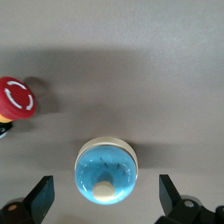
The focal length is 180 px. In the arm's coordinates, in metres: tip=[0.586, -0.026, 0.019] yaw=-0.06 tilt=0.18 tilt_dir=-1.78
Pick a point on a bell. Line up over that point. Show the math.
Bell: pixel (106, 171)
Where the gripper would land: (106, 178)
Gap right in the image ≈ 0.001 m
Gap up in the image ≈ 0.011 m
Image right, in the arm's axes = (cos(yaw), sin(yaw)) = (cos(-0.06), sin(-0.06)) = (0.998, -0.060)
Image up, in the arm's axes = (-sin(yaw), cos(yaw)) = (0.060, 0.998)
Move = gap right × image right + gap up × image up = 0.001 × (0.998, -0.060) + 0.011 × (0.060, 0.998) = (0.002, 0.011) m
Goal = tip + move = (0.586, -0.026) + (0.002, 0.011) = (0.588, -0.015) m
Distance to move = √(0.002² + 0.011²) = 0.011 m
Lined up already (within 0.02 m)? 0.011 < 0.02, so yes
